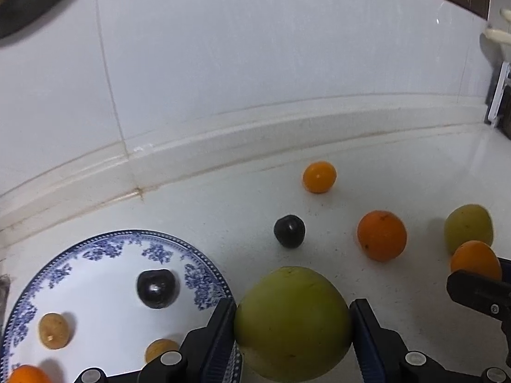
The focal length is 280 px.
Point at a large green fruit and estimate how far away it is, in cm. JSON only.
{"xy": [293, 324], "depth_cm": 9.3}
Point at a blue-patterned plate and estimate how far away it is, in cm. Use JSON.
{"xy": [65, 270], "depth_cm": 19.5}
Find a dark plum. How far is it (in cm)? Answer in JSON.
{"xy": [157, 287], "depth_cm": 17.6}
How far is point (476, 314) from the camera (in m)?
0.185
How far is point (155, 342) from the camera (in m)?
0.148
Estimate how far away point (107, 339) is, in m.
0.162
